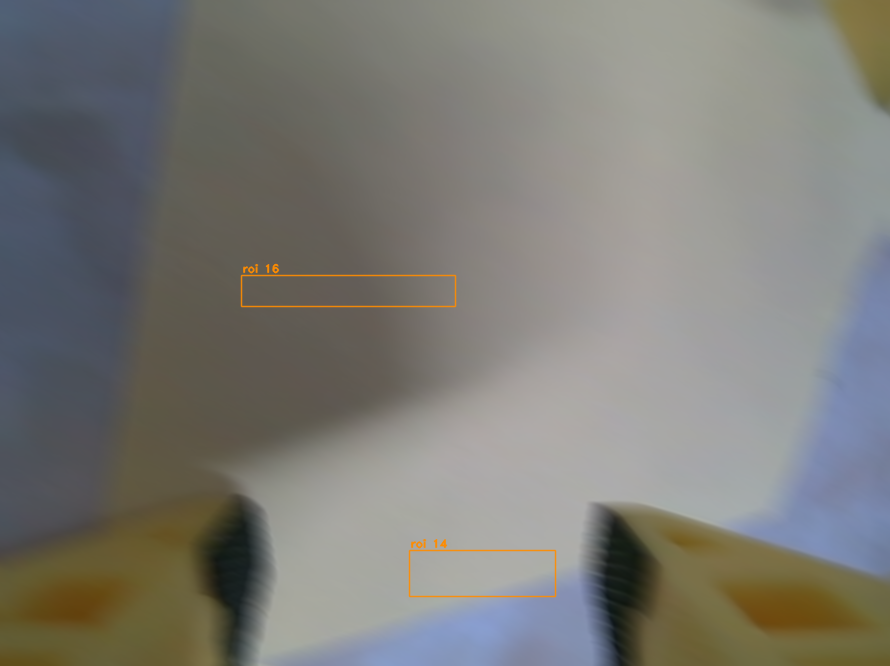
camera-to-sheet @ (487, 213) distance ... 4 inches
